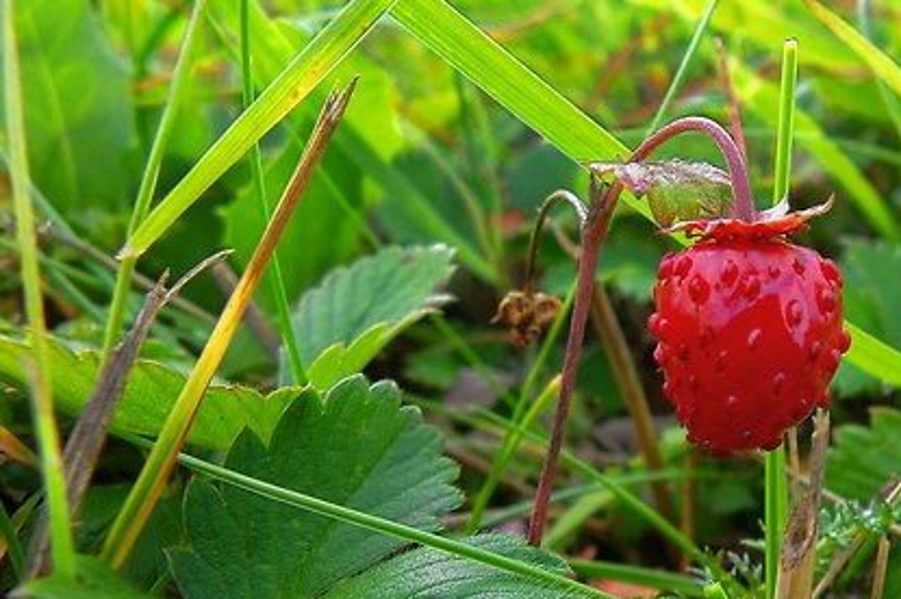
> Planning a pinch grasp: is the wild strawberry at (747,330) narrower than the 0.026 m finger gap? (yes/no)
yes
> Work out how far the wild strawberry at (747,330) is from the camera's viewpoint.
approx. 0.110 m
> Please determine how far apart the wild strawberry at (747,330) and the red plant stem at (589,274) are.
approx. 0.014 m
